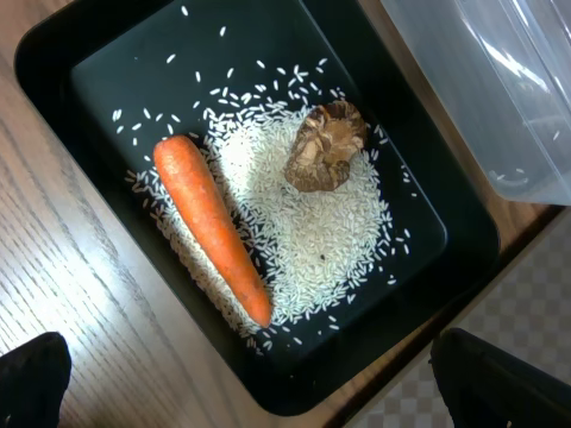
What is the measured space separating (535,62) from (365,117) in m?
0.102

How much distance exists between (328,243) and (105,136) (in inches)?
6.51

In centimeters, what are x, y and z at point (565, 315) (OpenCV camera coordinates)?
(21.7, 7.9, 31.7)

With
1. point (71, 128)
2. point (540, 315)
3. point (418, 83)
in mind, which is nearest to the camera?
point (71, 128)

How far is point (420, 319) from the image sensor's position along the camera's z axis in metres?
0.255

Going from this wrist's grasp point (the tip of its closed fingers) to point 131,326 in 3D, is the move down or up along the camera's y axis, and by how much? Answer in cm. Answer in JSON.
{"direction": "down", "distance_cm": 4.2}

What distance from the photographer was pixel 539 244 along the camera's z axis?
1.009ft

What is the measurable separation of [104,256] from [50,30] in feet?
0.451

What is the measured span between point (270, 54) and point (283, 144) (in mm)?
61

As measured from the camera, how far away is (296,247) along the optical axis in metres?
0.268

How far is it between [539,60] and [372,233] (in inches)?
5.36

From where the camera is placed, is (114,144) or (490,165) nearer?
(114,144)

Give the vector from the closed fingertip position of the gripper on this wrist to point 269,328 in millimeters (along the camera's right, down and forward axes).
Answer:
(-3, 46, 175)

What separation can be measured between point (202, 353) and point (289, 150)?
15.2 cm

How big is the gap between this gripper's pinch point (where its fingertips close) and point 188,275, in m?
0.169

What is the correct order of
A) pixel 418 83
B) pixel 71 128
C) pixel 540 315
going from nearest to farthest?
pixel 71 128 < pixel 418 83 < pixel 540 315

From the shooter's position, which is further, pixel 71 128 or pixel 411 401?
pixel 411 401

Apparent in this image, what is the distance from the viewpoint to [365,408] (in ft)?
0.941

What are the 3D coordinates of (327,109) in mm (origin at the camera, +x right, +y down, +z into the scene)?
(27, -67, 253)

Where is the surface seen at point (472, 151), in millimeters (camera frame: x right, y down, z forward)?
(135, -45, 290)

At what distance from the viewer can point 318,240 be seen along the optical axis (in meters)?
0.270

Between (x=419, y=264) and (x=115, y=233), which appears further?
(x=419, y=264)

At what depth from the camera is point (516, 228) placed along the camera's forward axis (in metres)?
0.305

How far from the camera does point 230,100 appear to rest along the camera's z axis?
0.254 m

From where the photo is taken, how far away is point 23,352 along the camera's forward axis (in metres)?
0.074

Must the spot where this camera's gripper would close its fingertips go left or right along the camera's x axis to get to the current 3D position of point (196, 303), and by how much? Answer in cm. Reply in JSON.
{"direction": "left", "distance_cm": 5.0}

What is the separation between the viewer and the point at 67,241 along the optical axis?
241mm
